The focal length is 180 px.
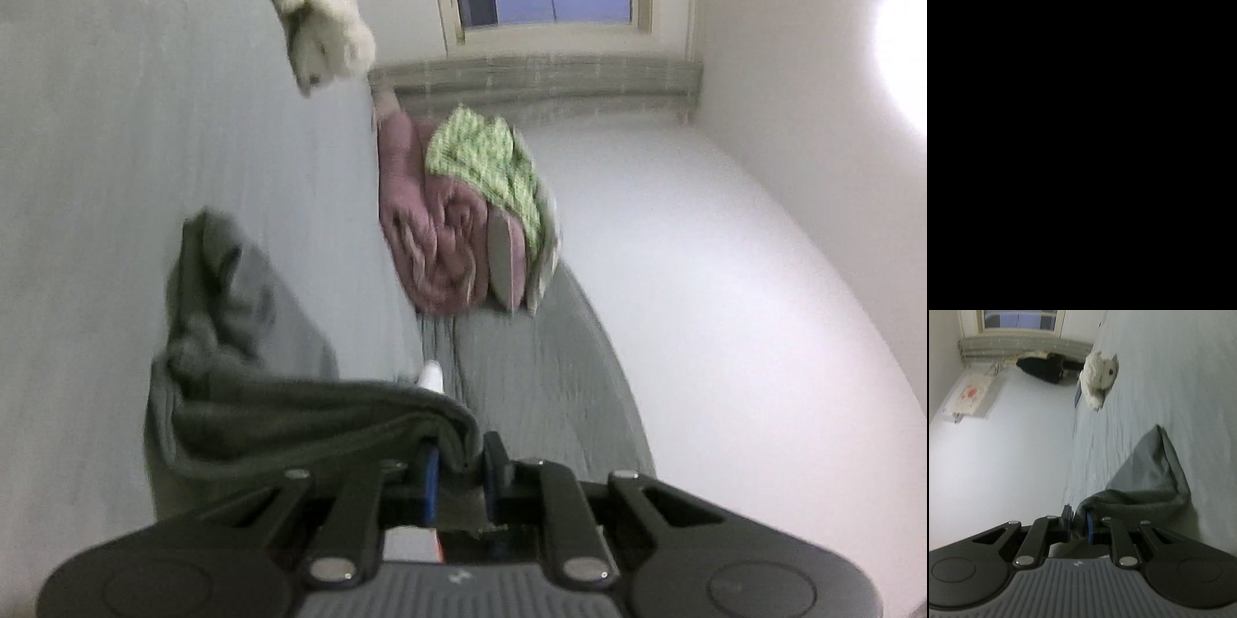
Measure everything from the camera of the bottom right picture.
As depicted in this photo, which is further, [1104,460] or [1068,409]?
[1068,409]

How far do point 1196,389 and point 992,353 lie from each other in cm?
303.5

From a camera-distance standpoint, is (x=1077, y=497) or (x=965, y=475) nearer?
(x=1077, y=497)

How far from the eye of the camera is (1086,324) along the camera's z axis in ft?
6.190

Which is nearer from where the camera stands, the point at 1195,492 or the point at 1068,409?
the point at 1195,492

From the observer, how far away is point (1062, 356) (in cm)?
228.4

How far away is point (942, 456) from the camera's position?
5.578 feet

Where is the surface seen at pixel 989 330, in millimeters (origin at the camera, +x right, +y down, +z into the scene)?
(-1472, -2161, 1900)

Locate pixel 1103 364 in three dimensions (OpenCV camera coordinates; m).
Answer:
(0.074, -0.353, 0.551)

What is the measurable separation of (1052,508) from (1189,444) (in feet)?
5.793

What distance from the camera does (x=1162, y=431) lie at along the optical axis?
271 millimetres

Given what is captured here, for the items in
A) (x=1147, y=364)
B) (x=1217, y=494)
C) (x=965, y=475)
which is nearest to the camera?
(x=1217, y=494)

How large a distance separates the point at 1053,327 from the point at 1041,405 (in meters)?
1.280

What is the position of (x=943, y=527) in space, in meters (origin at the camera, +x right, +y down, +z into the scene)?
(-1.558, 0.712, 1.418)

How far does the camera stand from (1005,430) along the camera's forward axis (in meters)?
2.045

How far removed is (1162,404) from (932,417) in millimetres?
2802

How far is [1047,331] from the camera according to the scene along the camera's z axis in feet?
6.825

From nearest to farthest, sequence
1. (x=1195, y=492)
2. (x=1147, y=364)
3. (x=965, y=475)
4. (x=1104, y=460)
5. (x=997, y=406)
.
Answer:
1. (x=1195, y=492)
2. (x=1147, y=364)
3. (x=1104, y=460)
4. (x=965, y=475)
5. (x=997, y=406)

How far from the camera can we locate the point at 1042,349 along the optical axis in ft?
7.152

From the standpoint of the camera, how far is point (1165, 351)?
27.3cm

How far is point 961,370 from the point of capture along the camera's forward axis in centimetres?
217.0

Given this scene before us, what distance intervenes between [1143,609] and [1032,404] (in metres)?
2.506

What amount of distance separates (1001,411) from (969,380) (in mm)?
860
